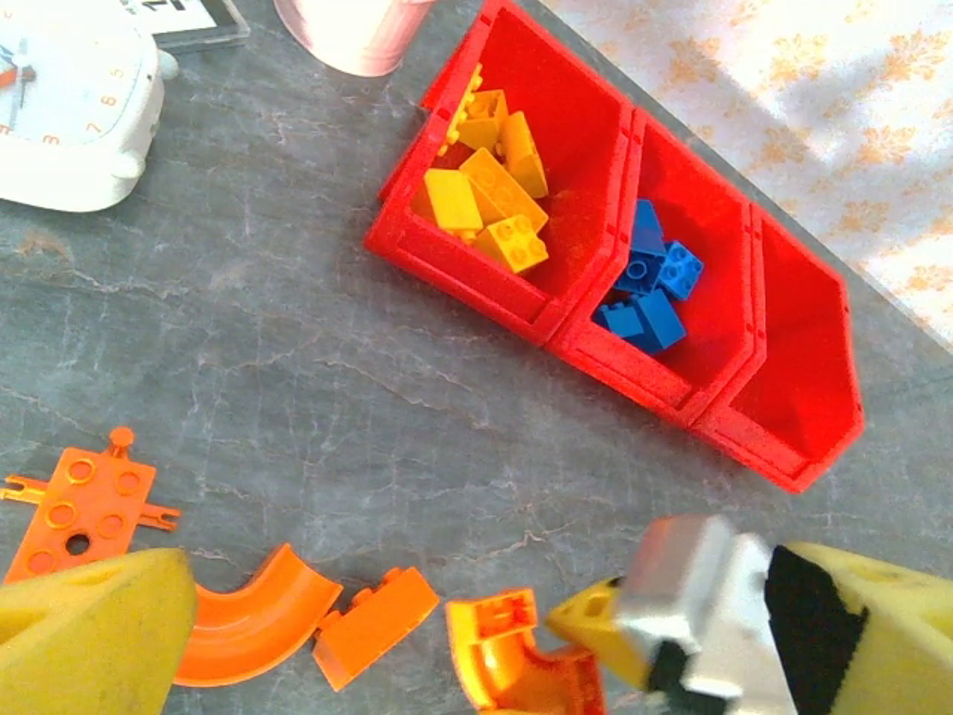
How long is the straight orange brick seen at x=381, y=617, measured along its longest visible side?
My estimate is 0.055 metres.
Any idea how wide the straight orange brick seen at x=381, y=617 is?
I'd estimate 0.025 metres.
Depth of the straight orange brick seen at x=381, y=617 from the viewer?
The straight orange brick seen at x=381, y=617 sits about 0.243 metres away.
